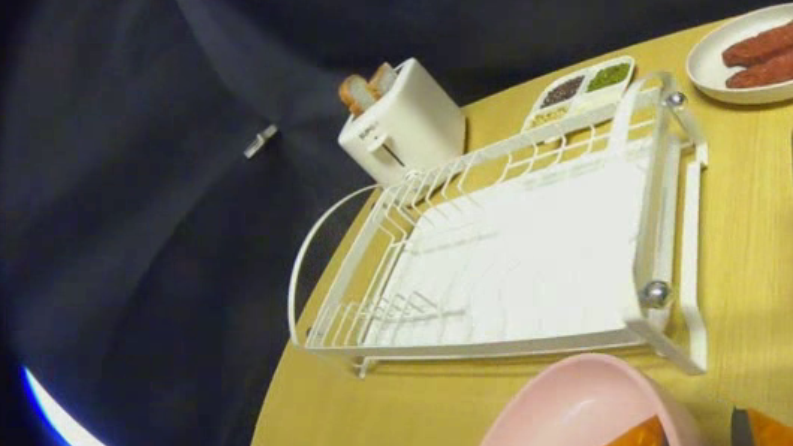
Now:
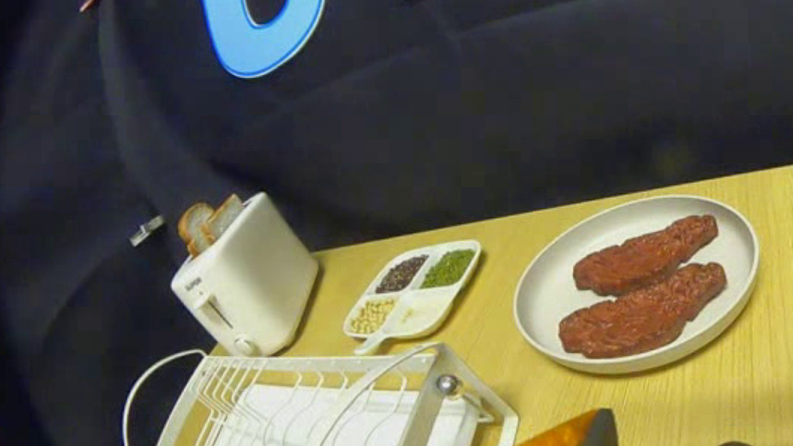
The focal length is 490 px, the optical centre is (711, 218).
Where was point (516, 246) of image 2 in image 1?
[663, 55]
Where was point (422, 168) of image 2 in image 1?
[563, 20]
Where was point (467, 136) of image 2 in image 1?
out of view
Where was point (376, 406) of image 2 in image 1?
[575, 172]
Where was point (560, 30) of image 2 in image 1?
out of view
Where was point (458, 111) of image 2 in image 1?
out of view
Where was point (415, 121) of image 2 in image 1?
out of view
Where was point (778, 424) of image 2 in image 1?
out of view
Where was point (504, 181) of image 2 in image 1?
[637, 23]
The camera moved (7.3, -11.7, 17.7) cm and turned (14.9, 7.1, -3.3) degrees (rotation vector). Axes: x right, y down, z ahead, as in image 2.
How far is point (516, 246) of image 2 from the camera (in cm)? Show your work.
Same point in image 1: (663, 55)
Lens distortion: too large to triangulate
Depth by eye ≈ 49.4 cm
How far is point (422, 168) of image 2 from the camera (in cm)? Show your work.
Same point in image 1: (563, 20)
Lens distortion: too large to triangulate
Depth by eye ≈ 58.0 cm
